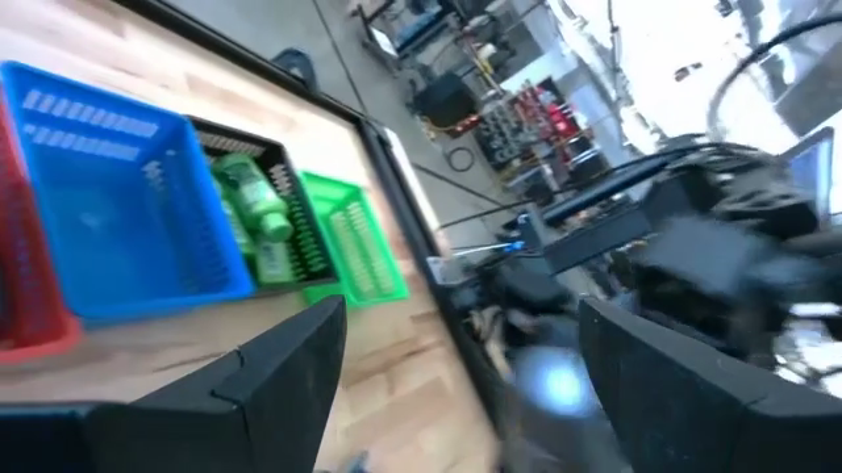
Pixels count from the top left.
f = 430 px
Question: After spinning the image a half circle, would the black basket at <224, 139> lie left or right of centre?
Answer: right

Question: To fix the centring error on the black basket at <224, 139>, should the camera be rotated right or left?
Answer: left

